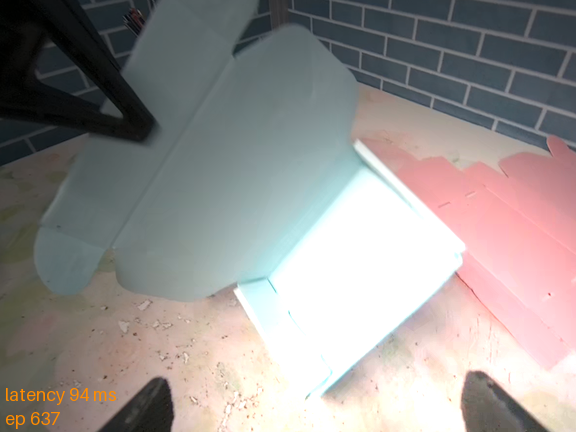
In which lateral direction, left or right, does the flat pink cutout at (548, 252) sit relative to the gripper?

right

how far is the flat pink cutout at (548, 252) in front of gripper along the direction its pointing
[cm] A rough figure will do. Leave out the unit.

25

